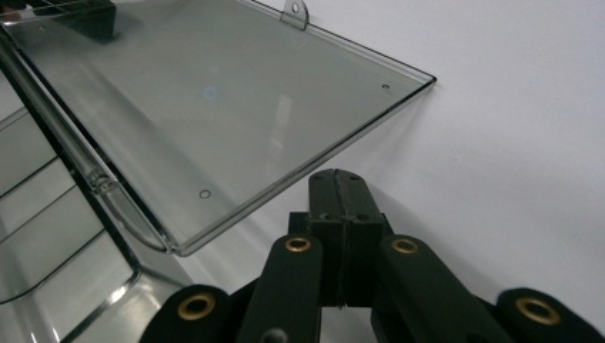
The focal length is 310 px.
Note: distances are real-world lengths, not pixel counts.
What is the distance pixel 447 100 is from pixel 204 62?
131 mm

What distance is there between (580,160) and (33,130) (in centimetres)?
26.0

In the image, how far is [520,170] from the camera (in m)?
0.110

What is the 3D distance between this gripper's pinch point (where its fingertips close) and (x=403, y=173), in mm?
31

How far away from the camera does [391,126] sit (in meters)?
0.131

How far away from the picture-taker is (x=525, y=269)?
94mm

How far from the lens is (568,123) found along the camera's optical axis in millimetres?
116

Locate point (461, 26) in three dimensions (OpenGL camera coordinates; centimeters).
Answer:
(8.0, 7.2, -15.4)

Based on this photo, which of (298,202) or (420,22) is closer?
(298,202)

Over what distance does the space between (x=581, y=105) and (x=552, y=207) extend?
4.8cm

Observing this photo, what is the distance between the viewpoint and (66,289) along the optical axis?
0.380 feet

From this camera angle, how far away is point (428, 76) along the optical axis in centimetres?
14.1

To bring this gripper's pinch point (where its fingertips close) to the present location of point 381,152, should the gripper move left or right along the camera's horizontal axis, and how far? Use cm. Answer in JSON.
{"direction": "right", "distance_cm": 2.3}

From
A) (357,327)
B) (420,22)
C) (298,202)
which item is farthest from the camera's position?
(420,22)

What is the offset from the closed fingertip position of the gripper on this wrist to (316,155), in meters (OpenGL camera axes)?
(-0.003, 0.013, -0.010)

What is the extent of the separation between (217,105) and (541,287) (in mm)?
147

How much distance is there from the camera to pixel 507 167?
0.367ft

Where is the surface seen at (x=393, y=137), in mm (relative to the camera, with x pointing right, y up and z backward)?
(38, 14, -128)

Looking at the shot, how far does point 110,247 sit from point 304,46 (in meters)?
0.135

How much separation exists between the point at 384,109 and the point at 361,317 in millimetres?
85

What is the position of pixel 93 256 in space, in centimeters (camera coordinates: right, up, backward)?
(-7.8, -3.2, -11.5)

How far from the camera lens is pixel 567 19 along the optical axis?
0.142 m

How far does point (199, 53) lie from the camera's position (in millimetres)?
184

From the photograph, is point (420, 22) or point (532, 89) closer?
point (532, 89)

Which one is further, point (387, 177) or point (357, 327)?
point (387, 177)

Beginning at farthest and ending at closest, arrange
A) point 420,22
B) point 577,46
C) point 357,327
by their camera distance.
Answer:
1. point 420,22
2. point 577,46
3. point 357,327

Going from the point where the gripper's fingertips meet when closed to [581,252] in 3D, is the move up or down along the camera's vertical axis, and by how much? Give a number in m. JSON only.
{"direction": "down", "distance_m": 0.018}
